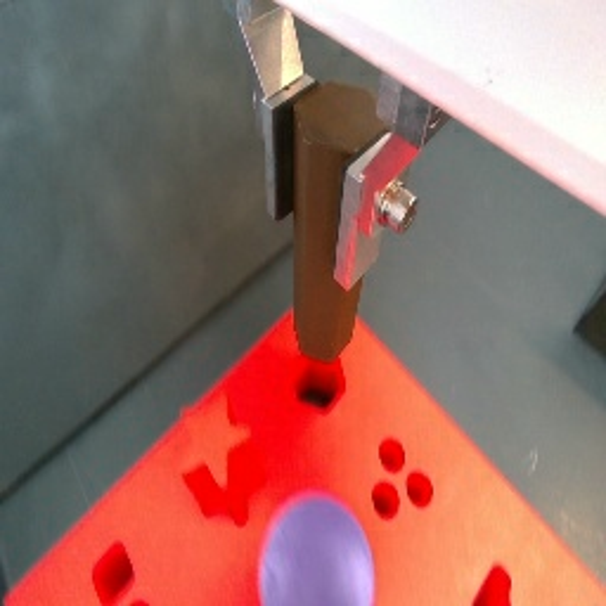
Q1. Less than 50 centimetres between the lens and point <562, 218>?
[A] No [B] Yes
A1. B

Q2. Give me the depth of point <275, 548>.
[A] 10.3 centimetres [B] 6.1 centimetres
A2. A

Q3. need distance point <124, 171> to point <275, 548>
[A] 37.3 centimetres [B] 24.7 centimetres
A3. B

